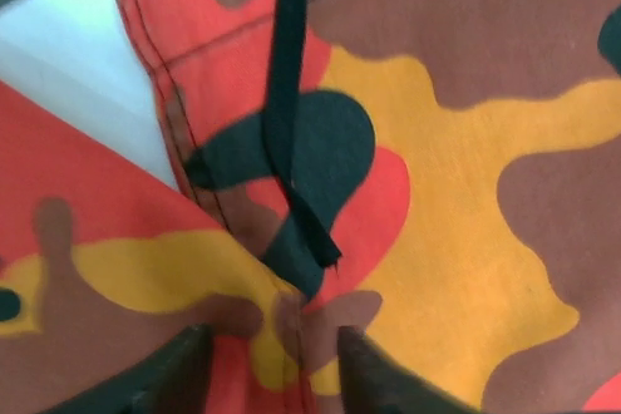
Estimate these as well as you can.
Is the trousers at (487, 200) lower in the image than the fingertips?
No.
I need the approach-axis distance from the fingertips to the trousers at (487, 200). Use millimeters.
That'd be 40 millimeters.
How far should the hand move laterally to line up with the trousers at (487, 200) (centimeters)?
7.1 centimeters right to line up with the trousers at (487, 200).
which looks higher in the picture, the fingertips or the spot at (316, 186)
The spot at (316, 186) is higher in the picture.
